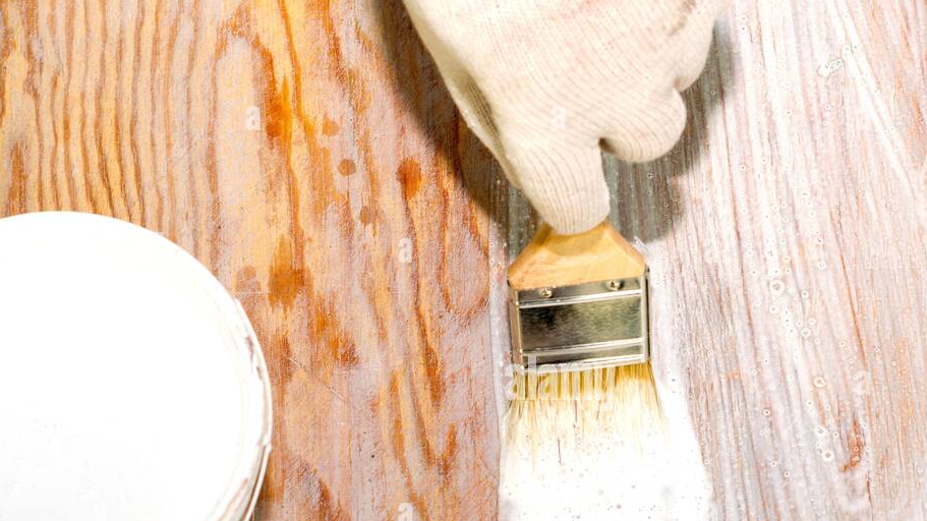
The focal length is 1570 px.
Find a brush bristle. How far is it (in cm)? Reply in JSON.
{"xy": [585, 455], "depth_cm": 57.4}
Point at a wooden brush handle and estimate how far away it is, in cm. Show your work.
Position in the image: (574, 258)
Edge pixels: (510, 267), (639, 252)
Apparent span = sqrt((639 - 510)^2 + (267 - 252)^2) = 130 px
Real span ≈ 4.6 cm
Depth = focal length * real span / apparent span = 1570 * 4.6 / 130 = 55.6 cm
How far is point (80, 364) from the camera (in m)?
0.508
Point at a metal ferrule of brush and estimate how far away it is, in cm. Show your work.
Position in the image: (580, 325)
Edge pixels: (510, 333), (646, 317)
Apparent span = sqrt((646 - 510)^2 + (333 - 317)^2) = 137 px
Real span ≈ 4.9 cm
Depth = focal length * real span / apparent span = 1570 * 4.9 / 137 = 56.2 cm
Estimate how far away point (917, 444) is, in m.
0.581
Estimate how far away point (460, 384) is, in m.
0.583
